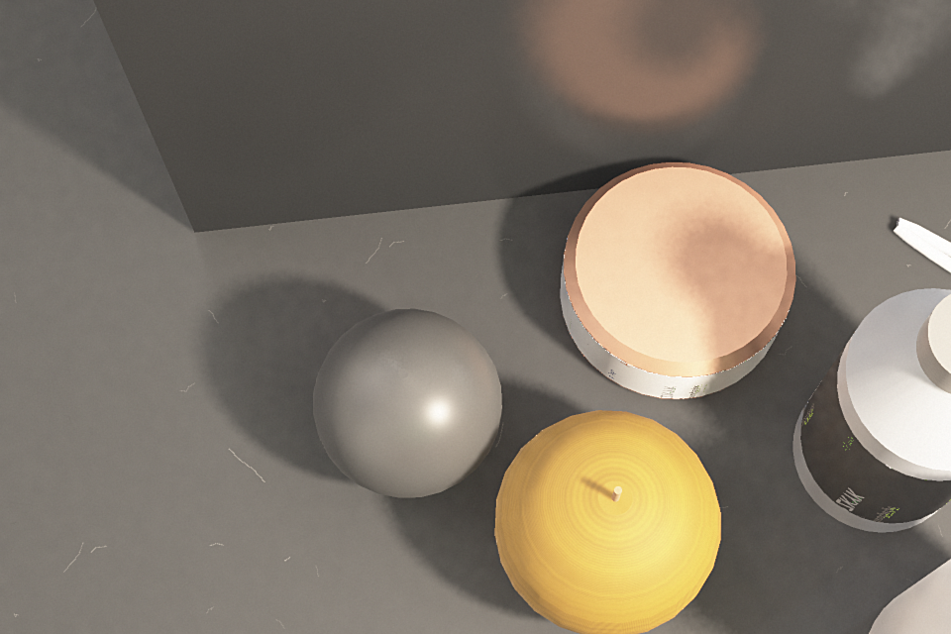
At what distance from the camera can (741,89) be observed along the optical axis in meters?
0.540

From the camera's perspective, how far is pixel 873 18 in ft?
1.654

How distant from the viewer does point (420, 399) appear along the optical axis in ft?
1.658

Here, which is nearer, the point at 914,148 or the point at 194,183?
the point at 194,183

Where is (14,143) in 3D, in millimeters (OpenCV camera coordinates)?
(-185, -70, 612)

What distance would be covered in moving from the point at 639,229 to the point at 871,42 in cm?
10.5

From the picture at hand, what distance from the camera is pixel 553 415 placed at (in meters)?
0.571

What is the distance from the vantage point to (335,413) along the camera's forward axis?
515mm

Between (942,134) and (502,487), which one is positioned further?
(942,134)

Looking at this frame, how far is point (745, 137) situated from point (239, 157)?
19.0cm

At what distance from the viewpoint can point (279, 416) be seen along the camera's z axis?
1.875 ft

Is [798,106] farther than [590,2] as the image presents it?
Yes

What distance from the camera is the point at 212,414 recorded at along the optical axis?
572 millimetres

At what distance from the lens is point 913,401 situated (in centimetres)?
46.5

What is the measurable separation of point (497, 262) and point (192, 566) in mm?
163

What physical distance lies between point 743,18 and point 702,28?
0.013 m

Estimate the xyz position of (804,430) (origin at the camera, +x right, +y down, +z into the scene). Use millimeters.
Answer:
(118, 41, 545)
